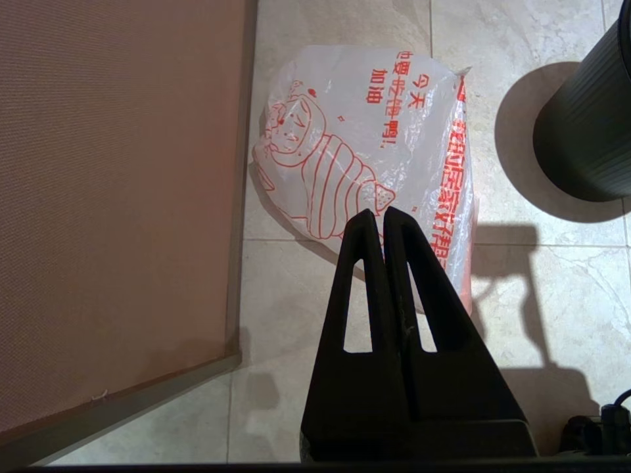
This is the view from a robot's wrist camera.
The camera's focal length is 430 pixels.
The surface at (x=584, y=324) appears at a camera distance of 63.4 cm.
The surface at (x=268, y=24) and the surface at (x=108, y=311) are 63.1 cm apart.
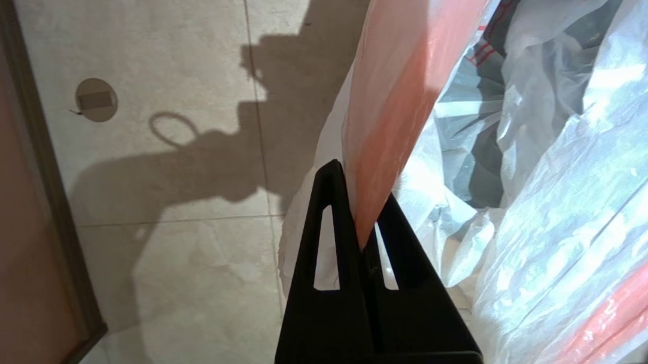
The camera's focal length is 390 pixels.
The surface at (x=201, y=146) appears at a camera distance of 55.1 cm.
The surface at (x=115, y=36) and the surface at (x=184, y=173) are 20.4 cm apart.
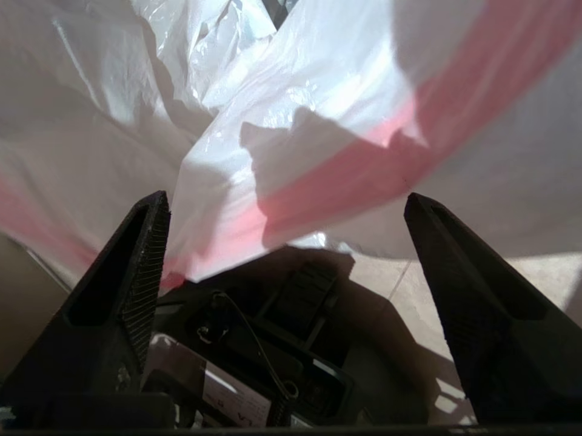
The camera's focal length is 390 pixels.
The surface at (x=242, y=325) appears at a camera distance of 46.3 cm.
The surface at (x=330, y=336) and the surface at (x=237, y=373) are 19.1 cm apart.
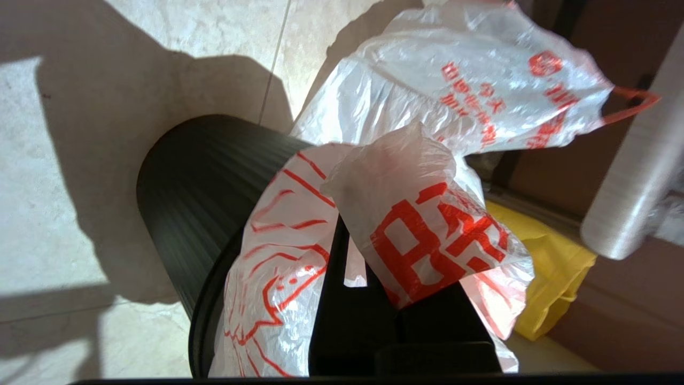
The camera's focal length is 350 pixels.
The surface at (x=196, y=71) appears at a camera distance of 42.0 cm.
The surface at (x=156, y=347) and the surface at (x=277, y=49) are 48.0 cm apart.
